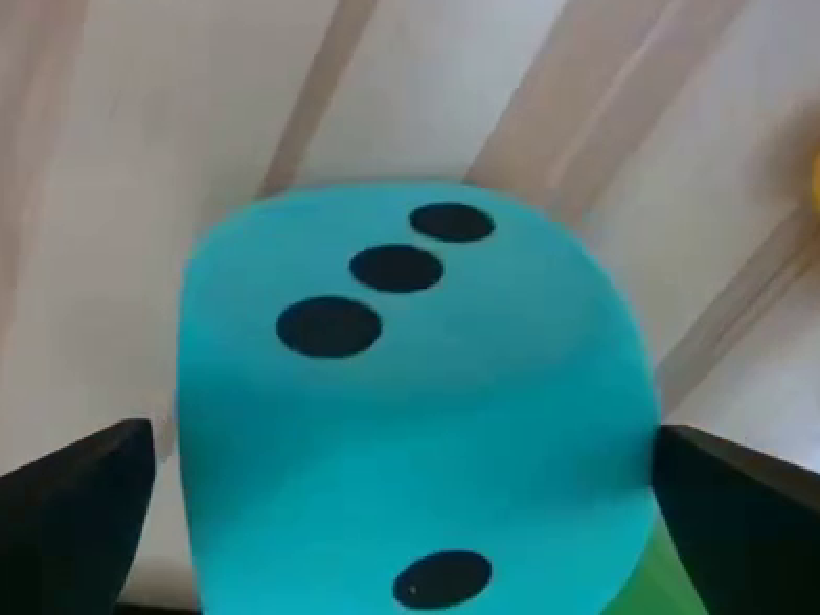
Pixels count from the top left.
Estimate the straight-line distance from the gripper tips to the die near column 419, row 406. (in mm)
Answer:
15 millimetres
